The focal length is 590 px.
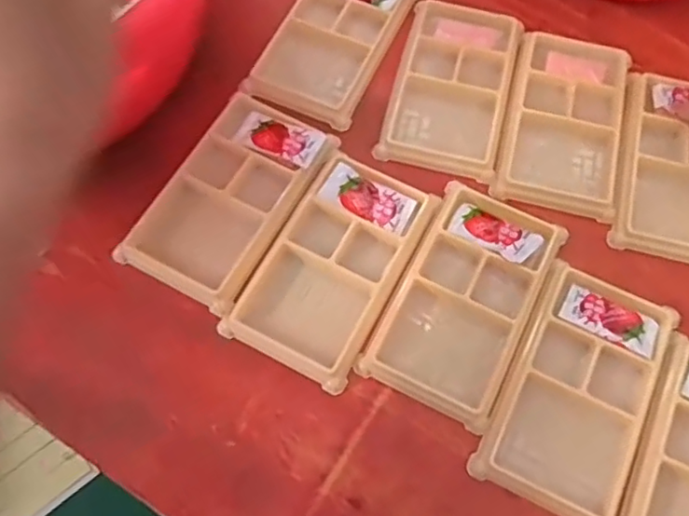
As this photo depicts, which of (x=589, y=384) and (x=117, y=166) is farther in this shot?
(x=117, y=166)

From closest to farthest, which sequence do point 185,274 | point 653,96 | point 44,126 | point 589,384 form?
1. point 44,126
2. point 589,384
3. point 185,274
4. point 653,96

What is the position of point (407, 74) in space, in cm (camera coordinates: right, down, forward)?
(4.4, -12.7, 40.6)

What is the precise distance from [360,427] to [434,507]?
2.25 inches

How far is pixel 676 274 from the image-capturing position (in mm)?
356

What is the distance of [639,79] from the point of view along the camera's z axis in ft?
1.319

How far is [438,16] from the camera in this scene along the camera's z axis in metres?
0.427

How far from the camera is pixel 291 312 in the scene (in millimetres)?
354

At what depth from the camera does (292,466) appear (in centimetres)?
32.4

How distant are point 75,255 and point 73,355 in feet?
0.206

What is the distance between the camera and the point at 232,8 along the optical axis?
44.3cm

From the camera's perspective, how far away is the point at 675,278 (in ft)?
1.166

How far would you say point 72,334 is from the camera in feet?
1.158

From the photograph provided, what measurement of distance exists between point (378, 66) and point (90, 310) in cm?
24.5

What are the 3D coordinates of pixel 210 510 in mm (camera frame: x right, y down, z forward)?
(-70, 133, 316)

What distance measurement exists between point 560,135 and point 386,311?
171 millimetres

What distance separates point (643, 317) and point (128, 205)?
0.325 meters

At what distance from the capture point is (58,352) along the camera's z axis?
0.348 metres

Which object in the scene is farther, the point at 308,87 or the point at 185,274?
the point at 308,87

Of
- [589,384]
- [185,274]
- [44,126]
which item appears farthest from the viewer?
[185,274]

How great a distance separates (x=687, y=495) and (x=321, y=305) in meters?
0.230

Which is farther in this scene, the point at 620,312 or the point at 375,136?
the point at 375,136

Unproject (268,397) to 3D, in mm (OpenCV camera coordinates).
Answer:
(-43, 79, 340)
